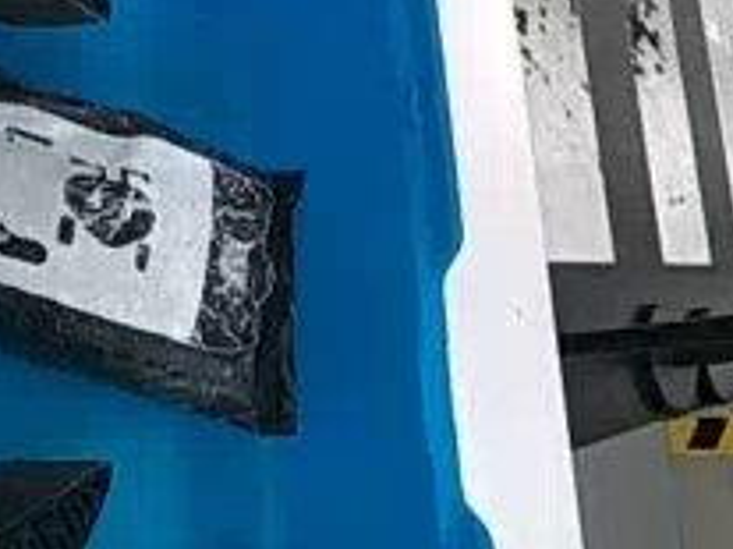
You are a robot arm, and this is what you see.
Locate the labelled packet with one point. Answer: x=125, y=231
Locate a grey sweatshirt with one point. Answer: can't see any grey sweatshirt
